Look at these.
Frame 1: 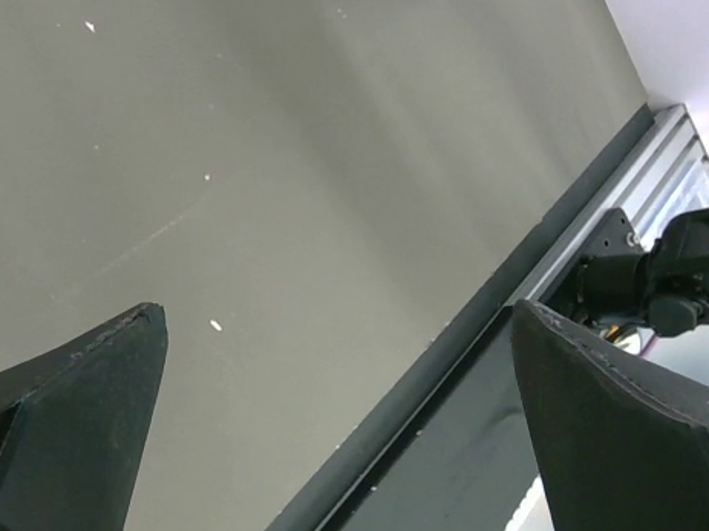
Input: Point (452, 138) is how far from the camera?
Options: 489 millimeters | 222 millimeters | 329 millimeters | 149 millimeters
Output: 489 millimeters
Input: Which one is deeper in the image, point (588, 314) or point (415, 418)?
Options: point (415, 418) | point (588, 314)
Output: point (588, 314)
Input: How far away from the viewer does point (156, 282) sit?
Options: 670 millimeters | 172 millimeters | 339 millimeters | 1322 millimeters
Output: 339 millimeters
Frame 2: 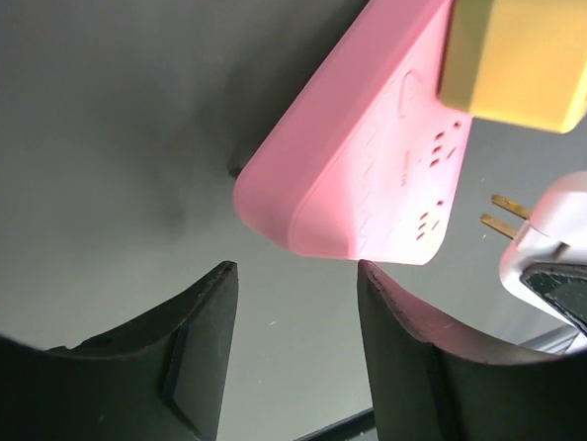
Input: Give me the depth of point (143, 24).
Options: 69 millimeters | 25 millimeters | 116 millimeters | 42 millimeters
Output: 116 millimeters
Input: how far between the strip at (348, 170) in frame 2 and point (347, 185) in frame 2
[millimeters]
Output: 6 millimeters.
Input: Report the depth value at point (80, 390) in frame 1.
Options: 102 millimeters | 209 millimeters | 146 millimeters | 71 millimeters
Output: 102 millimeters
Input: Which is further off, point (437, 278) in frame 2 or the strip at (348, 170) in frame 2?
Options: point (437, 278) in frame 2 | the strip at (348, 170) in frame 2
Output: point (437, 278) in frame 2
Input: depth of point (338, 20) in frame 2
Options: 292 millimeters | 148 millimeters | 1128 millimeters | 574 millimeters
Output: 148 millimeters
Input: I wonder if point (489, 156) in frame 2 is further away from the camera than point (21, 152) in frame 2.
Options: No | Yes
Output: Yes
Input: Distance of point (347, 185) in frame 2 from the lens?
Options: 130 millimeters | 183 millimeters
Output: 130 millimeters
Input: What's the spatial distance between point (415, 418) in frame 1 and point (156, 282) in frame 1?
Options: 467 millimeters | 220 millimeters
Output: 220 millimeters
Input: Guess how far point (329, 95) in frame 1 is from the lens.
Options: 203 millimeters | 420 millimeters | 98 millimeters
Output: 420 millimeters
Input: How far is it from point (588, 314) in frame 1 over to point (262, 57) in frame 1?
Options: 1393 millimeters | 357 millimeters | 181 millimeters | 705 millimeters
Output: 357 millimeters
